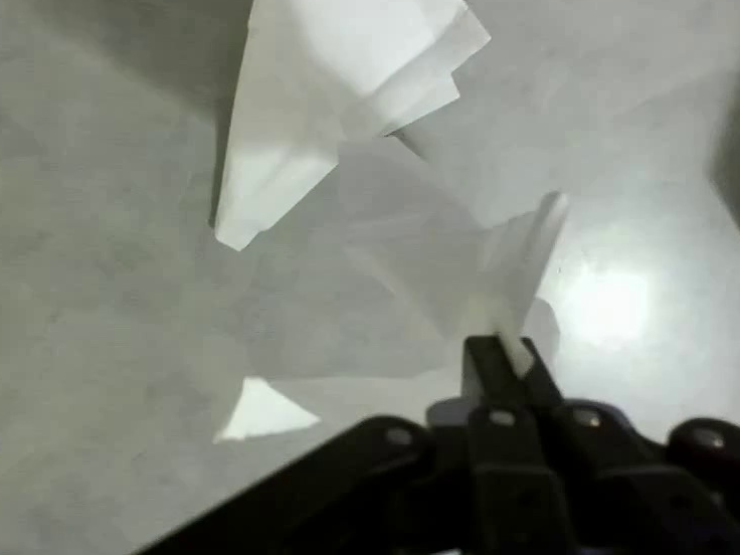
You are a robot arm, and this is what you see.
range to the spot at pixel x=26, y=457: 56.9 centimeters.
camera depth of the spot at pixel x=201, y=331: 53.2 centimeters.
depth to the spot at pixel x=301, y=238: 50.6 centimeters.
